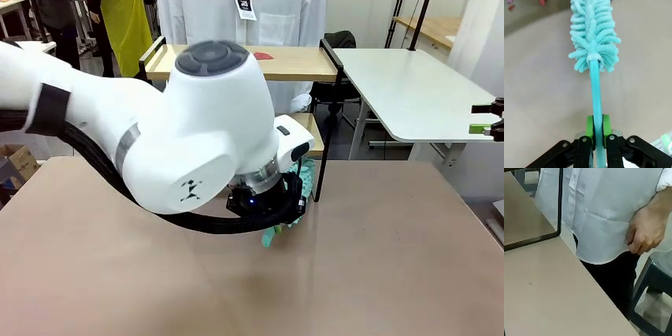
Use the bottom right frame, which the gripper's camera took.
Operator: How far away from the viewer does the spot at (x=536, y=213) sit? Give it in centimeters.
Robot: 63.7 cm
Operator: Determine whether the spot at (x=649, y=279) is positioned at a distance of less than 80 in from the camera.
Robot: yes
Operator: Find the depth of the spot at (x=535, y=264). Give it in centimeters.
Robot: 52.2 cm
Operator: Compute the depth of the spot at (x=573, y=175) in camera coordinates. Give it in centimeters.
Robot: 70.9 cm
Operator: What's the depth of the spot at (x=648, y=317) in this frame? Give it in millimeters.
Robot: 1506 mm
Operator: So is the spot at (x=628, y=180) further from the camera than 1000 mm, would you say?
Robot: no
